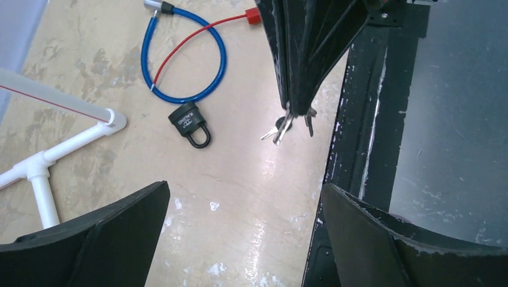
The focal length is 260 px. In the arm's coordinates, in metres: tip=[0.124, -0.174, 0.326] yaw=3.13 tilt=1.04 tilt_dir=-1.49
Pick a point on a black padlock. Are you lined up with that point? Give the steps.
Black padlock: at (186, 118)
Going straight down, the gripper lands at: (280, 193)
Offset right in the image ≈ -0.171 m
Offset up in the image ≈ 0.137 m
Image right, in the arm's axes = (cos(yaw), sin(yaw)) = (cos(3.13), sin(3.13)) = (-1.000, 0.012)
Image up, in the arm's axes = (-sin(yaw), cos(yaw)) = (-0.012, -1.000)
Move = offset right × image right + offset up × image up = -0.171 × (-1.000, 0.012) + 0.137 × (-0.012, -1.000) = (0.169, -0.139) m
Goal = tip + move = (0.124, -0.174) + (0.169, -0.139) = (0.293, -0.313) m
Distance to move = √(0.169² + (-0.139)²) = 0.219 m
Lined up (within 0.02 m)? 0.219 ≥ 0.02, so no
